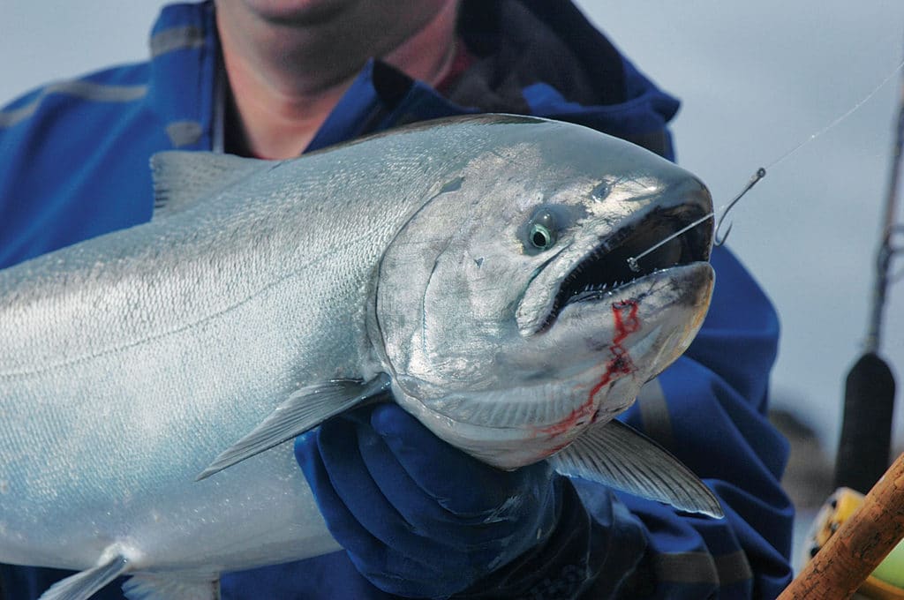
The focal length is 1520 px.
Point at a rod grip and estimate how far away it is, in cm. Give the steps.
Location: (866, 424)
Opposite edges: (857, 490), (873, 352)
Size in pixels = √((873 - 857)² + (490 - 352)²) = 139 px
Physical size ≈ 14.0 cm
Distance from the camera = focal length × physical size / size in pixels = 1520 × 14.0 / 139 = 153.1 cm
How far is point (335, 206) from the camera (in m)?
0.952
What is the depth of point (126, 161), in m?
1.588
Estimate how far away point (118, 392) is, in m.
1.034
